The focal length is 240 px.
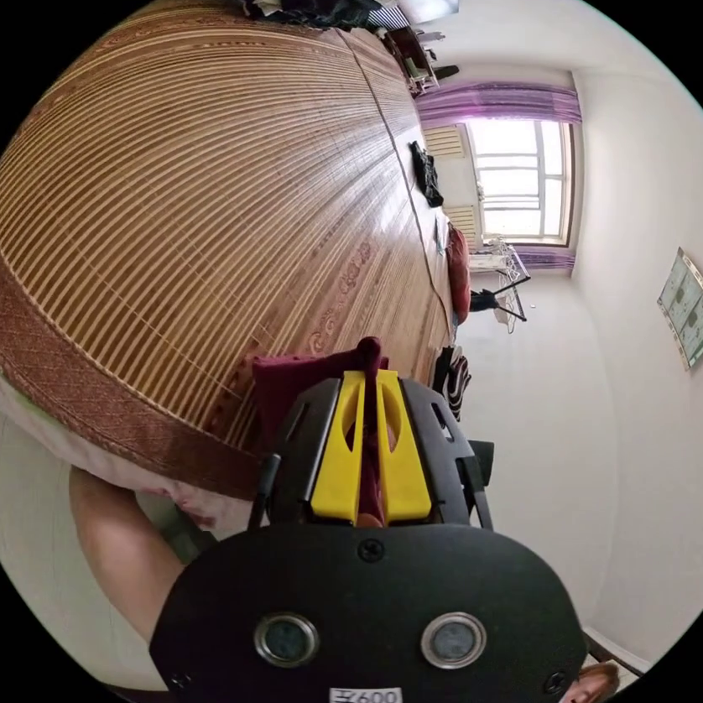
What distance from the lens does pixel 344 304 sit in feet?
2.432

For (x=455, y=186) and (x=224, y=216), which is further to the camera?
(x=455, y=186)

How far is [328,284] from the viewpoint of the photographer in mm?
670

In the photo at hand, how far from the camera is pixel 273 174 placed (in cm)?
46.1

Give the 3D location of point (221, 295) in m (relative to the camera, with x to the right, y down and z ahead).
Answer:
(-0.240, -0.106, 0.401)

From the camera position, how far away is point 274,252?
1.644 ft

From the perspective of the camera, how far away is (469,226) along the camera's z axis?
16.436 ft

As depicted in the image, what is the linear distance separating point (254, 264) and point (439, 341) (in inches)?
63.27

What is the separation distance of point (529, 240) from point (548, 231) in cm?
64.1

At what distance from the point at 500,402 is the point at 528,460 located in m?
1.236

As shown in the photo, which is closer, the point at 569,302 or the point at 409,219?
the point at 409,219

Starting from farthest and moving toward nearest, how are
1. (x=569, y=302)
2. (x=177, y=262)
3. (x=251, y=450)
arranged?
(x=569, y=302), (x=251, y=450), (x=177, y=262)

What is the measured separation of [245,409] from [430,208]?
205.1cm

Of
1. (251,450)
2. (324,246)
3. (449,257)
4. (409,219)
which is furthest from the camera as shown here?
(449,257)

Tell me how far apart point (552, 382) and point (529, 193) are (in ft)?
14.495

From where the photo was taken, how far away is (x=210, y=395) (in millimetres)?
384

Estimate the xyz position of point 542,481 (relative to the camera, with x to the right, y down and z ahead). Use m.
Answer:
(3.219, 2.158, 2.777)

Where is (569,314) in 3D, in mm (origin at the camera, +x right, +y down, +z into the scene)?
(5092, -1011, 4090)

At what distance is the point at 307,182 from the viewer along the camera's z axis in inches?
22.05

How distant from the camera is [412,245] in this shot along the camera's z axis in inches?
51.13

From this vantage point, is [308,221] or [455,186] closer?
[308,221]

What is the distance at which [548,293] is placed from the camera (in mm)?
4647

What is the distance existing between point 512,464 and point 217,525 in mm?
4467
